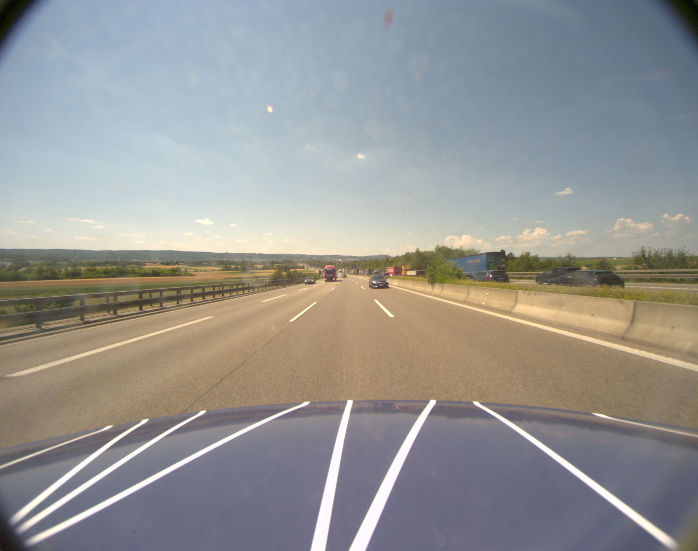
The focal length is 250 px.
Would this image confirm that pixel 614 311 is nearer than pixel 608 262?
Yes

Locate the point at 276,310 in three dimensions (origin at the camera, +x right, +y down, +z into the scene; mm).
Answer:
(-3827, 1632, 12630)

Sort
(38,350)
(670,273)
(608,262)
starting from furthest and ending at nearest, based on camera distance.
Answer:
(608,262), (670,273), (38,350)

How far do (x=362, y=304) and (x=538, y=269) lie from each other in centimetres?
3757

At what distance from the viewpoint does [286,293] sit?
987 inches

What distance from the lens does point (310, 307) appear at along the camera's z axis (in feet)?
43.6

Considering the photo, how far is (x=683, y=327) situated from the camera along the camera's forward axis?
4.22 metres

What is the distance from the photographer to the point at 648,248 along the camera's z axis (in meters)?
24.4

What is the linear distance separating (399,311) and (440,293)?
5.96 metres

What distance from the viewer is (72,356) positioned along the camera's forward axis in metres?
5.88

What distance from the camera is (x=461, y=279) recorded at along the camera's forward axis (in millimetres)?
16526

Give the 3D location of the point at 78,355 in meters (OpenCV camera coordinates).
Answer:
(-6.63, 1.88, 5.99)

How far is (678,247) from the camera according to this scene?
2226 cm

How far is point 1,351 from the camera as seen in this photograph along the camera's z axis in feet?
21.5

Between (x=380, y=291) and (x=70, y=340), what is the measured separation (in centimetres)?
1863

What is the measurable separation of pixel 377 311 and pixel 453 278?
7198 millimetres

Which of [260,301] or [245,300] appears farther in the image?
[245,300]

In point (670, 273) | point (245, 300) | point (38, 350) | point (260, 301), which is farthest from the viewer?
point (670, 273)

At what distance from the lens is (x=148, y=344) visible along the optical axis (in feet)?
22.0

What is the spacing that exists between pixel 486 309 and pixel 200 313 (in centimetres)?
1349

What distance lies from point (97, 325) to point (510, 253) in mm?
37335

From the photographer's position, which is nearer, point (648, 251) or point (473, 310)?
point (473, 310)

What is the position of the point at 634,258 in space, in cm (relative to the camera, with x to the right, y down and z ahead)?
(2925, -203, 2527)
